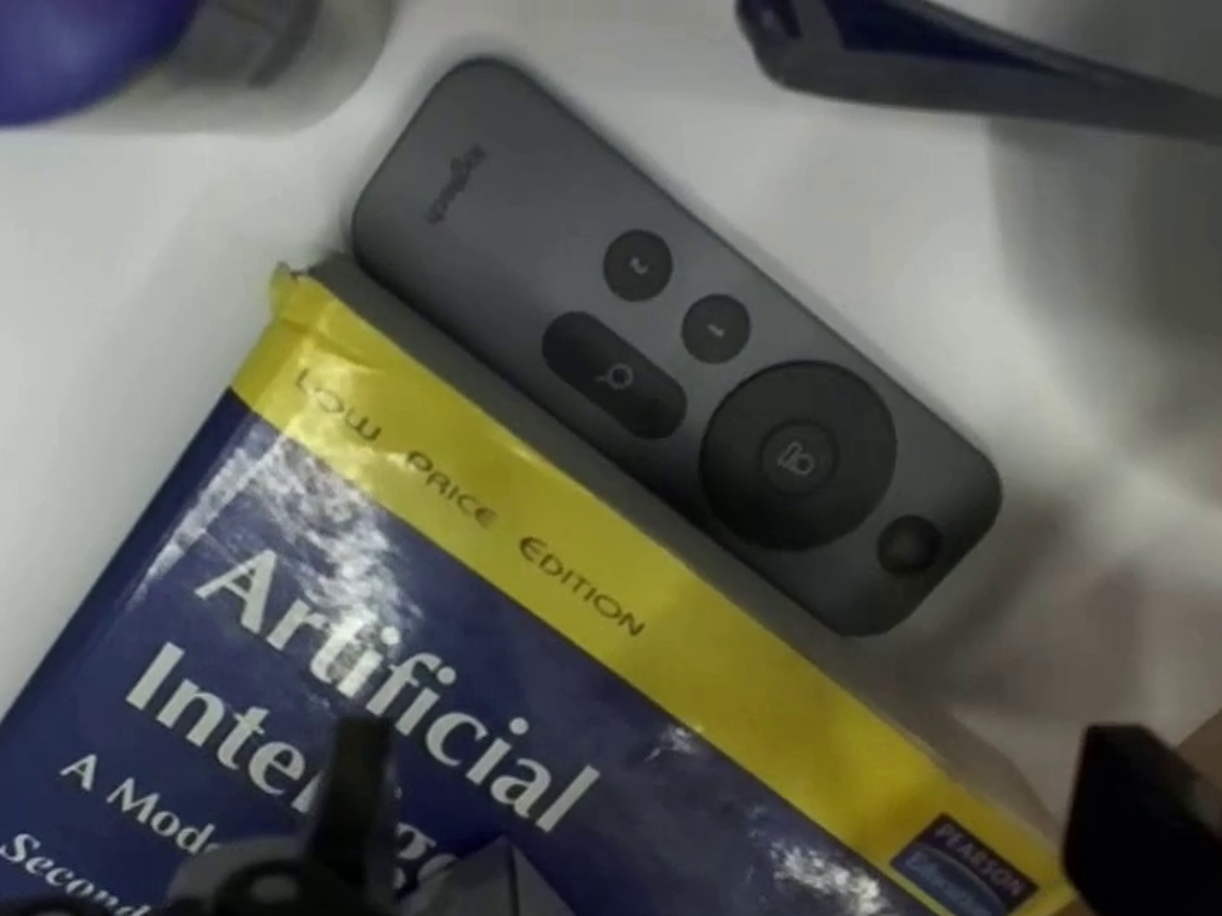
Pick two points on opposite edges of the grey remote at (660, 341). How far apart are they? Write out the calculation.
Actual size: about 13.8 cm
Opposite edges: (401, 137), (949, 570)
Size in pixels = sqrt((949 - 401)^2 + (570 - 137)^2) = 698 px
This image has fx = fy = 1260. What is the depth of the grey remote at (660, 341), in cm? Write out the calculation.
Distance from the camera = focal length * actual size / size in pixels = 1260 * 13.8 / 698 = 24.9 cm
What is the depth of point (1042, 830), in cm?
24.4
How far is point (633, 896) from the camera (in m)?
0.248
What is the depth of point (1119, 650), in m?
0.270
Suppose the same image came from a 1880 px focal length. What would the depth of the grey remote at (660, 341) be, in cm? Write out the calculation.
Distance from the camera = focal length * actual size / size in pixels = 1880 * 13.8 / 698 = 37.2 cm
